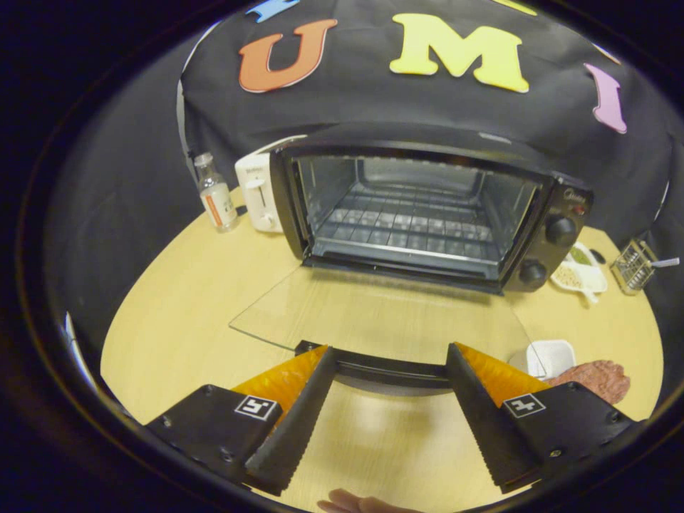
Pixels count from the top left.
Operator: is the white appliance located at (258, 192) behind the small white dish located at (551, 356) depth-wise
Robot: yes
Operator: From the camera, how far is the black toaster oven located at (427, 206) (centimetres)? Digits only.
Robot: 37.2
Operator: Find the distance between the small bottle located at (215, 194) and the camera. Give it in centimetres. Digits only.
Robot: 39.7
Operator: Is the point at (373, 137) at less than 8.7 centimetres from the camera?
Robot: no
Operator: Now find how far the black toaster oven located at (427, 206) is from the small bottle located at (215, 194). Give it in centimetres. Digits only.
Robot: 41.4
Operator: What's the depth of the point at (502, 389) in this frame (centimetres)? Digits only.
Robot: 6.7
